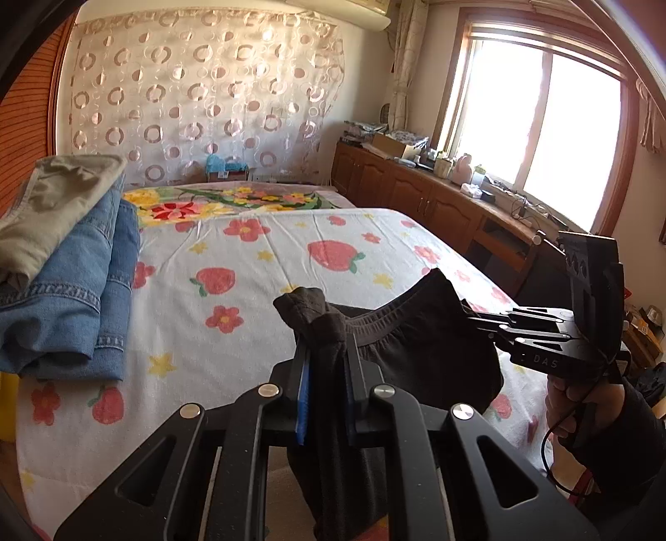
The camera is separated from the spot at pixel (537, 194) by 3.8 feet.
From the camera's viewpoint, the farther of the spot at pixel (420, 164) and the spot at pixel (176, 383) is the spot at pixel (420, 164).
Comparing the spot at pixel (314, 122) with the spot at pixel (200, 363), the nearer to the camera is the spot at pixel (200, 363).
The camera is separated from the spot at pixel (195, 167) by 5.1 feet.
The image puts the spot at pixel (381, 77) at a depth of 5.5 feet.
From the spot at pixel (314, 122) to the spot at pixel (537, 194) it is 5.6 feet.
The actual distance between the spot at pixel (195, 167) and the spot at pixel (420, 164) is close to 5.3 feet.
